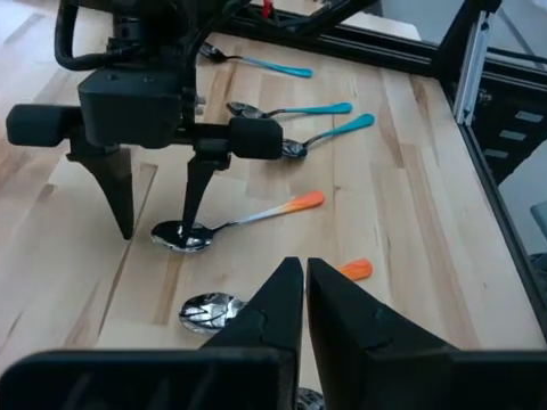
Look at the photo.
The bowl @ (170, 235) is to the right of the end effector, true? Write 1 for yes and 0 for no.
0
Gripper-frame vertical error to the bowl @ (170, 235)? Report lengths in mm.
The gripper's vertical error to the bowl @ (170, 235), expressed in its own frame, is 64 millimetres down.
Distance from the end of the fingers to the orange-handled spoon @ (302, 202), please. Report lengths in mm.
The gap is 252 millimetres.
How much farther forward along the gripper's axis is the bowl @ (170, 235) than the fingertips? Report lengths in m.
About 0.170 metres, forward only.
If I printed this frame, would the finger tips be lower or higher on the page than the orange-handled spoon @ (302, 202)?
The finger tips are lower in the frame.
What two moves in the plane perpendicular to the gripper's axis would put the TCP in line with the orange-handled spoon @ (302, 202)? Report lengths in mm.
Move the gripper 19 millimetres right and 62 millimetres down.
